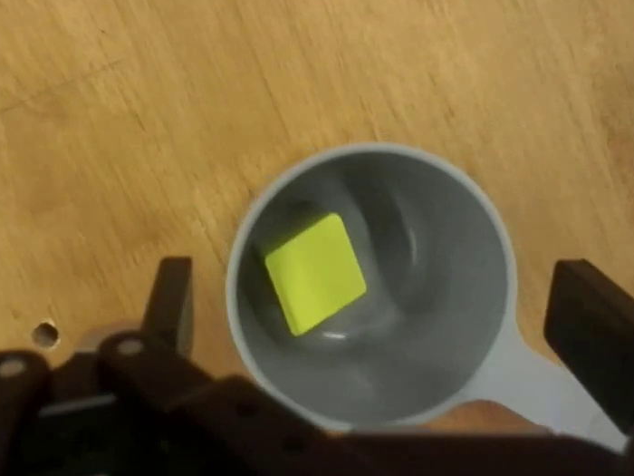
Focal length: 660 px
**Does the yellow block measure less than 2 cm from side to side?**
No

